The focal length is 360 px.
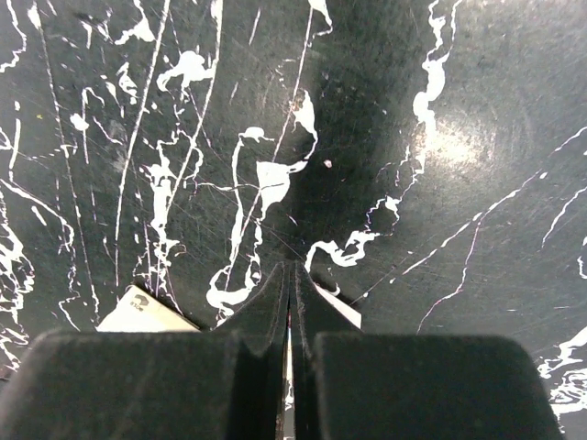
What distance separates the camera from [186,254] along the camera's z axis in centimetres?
17.1

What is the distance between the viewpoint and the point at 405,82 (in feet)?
0.36

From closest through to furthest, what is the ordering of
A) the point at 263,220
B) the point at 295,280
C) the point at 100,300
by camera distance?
the point at 295,280 → the point at 263,220 → the point at 100,300

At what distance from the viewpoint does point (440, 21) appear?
9.9 cm

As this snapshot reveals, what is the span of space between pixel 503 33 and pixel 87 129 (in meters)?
0.15

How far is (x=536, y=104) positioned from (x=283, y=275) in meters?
0.10

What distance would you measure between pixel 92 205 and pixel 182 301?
0.07m

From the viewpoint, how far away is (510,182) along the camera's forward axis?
0.397ft

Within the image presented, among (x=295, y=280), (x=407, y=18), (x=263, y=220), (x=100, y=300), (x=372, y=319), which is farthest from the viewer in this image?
(x=100, y=300)

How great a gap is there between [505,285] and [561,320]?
3.1cm

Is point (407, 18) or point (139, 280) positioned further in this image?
point (139, 280)

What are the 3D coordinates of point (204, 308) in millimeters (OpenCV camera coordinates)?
(-47, 45, 191)

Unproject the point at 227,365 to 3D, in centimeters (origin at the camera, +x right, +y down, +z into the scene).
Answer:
(-0.6, 1.3, 3.2)

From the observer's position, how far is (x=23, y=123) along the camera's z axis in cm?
14.6

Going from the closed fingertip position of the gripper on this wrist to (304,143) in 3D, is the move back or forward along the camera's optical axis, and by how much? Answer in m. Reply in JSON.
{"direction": "back", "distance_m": 0.022}

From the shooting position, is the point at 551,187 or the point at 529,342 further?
the point at 529,342

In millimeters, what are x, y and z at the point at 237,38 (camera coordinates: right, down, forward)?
(-18, -58, 112)

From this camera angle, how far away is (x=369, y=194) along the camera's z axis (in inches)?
5.27

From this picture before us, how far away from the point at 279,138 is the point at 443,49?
0.191 feet

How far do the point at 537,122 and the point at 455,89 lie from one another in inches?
1.07

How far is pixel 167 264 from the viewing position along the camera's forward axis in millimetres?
178

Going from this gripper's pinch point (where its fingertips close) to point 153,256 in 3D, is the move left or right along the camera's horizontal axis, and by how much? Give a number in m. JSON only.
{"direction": "left", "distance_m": 0.067}

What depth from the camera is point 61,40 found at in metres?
0.12

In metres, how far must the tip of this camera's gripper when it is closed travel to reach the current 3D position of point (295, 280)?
0.03

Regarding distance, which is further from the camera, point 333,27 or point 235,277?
point 235,277

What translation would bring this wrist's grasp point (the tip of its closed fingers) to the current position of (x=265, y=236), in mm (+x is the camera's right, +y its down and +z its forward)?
(-11, -14, 6)

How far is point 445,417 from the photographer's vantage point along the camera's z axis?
2.8 centimetres
